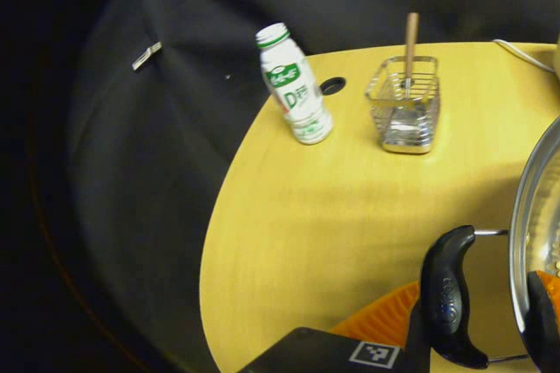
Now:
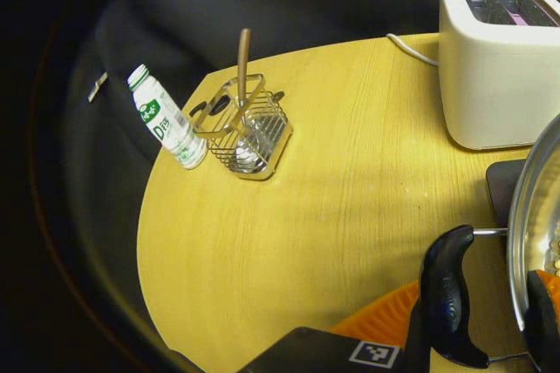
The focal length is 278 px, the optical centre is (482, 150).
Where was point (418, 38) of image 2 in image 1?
[528, 47]
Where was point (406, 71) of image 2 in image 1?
[529, 74]
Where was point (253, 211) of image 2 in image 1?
[417, 181]
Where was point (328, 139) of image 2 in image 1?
[483, 122]
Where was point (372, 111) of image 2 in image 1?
[514, 103]
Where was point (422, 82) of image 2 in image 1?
[545, 83]
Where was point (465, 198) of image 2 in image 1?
out of view
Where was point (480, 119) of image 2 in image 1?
out of view
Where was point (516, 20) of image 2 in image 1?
out of view
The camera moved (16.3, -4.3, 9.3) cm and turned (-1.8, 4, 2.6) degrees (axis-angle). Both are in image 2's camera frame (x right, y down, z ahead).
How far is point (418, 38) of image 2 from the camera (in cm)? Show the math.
Match in image 1: (528, 47)
Lens distortion: too large to triangulate
Depth: about 48.0 cm
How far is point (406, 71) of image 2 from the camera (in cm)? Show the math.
Match in image 1: (529, 74)
Lens distortion: too large to triangulate
Depth: about 41.0 cm
